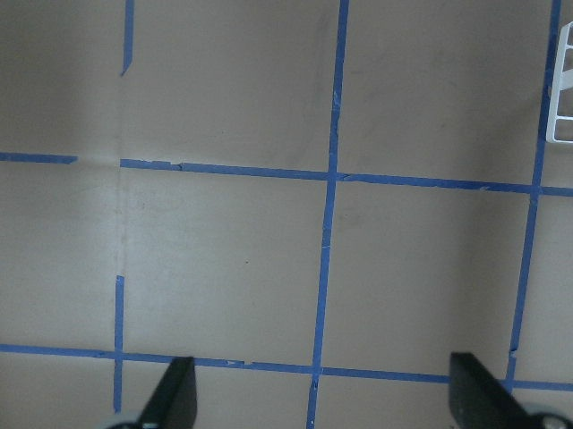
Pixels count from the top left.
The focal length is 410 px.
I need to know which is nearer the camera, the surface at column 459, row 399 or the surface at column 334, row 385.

surface at column 459, row 399

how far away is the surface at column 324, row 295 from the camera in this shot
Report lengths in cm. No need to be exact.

51

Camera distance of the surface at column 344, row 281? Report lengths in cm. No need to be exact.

50

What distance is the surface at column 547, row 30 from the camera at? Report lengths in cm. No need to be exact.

47

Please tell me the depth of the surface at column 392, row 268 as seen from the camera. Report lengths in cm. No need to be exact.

50

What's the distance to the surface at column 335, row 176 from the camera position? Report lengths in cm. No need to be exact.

49

